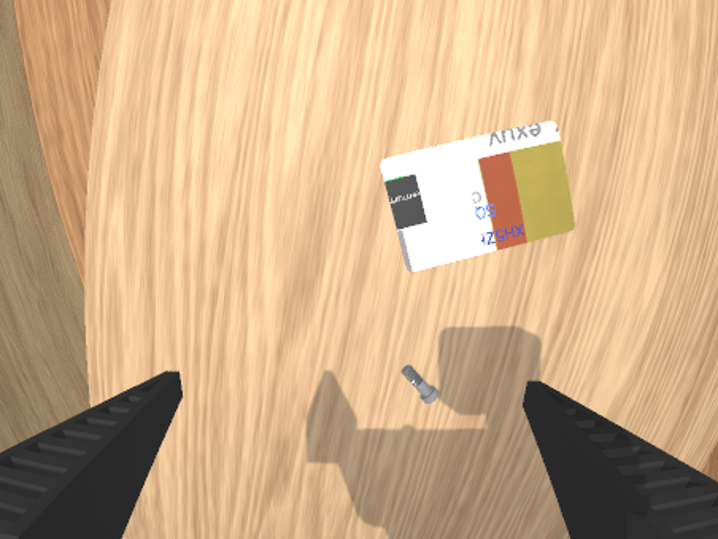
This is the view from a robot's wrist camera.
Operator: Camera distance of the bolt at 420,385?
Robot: Approximately 23.5 cm
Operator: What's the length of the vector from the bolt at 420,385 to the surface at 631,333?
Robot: Approximately 12.2 cm
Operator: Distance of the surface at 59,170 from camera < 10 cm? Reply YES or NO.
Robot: NO
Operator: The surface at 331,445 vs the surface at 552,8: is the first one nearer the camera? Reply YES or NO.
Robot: NO
